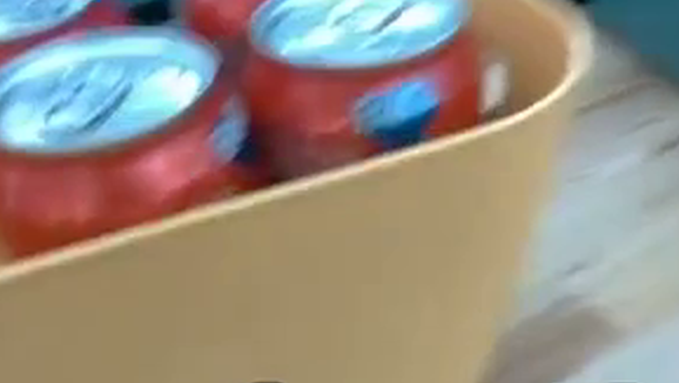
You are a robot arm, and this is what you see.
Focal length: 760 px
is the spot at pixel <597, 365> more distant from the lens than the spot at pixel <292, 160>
yes
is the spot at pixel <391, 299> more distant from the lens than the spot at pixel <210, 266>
yes
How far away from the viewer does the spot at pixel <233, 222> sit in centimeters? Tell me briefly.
Looks like 16.5 cm.
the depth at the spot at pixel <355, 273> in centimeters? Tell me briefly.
Approximately 18.9 cm.
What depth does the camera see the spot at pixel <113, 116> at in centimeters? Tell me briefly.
Around 18.7 cm.
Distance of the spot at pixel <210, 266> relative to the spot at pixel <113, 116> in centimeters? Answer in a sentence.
They're about 4.6 cm apart.
